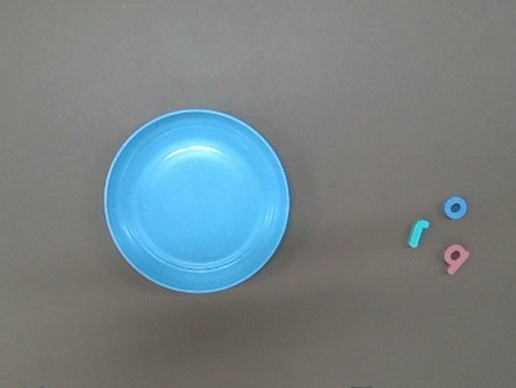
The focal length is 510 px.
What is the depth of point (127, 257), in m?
0.56
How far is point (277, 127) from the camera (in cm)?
56.1
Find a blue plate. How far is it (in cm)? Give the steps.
Location: (196, 192)
Edges: (105, 201), (289, 201)
Size in pixels = 289 - 105 = 184 px
Actual size ~ 19.6 cm
Depth = focal length * actual size / size in pixels = 510 * 19.6 / 184 = 54.3 cm
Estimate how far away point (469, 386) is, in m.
0.60
